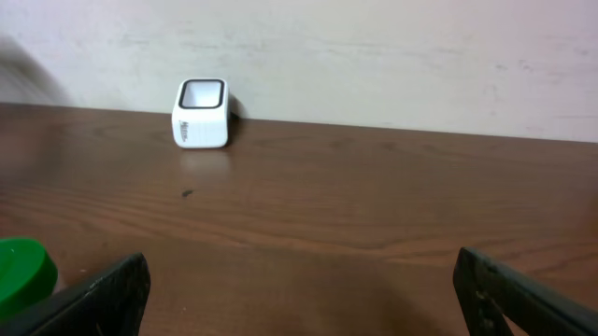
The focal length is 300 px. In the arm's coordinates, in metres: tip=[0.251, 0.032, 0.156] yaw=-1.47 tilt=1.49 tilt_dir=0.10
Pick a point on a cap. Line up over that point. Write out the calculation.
Cap: at (28, 267)
Where the gripper would land: below the picture
Offset right in the picture ≈ -0.172 m
Offset up in the picture ≈ 0.071 m
Picture right, in the arm's axes = (cos(yaw), sin(yaw)) = (cos(-1.47), sin(-1.47)) = (0.101, -0.995)
Picture up, in the arm's axes = (-sin(yaw), cos(yaw)) = (0.995, 0.101)
Move = offset right × picture right + offset up × picture up = -0.172 × (0.101, -0.995) + 0.071 × (0.995, 0.101) = (0.053, 0.178) m
New position = tip + move = (0.251, 0.032) + (0.053, 0.178) = (0.304, 0.210) m
Distance to move = √(0.053² + 0.178²) = 0.186 m
Lined up to begin with (within 0.02 m)? 0.186 ≥ 0.02, so no
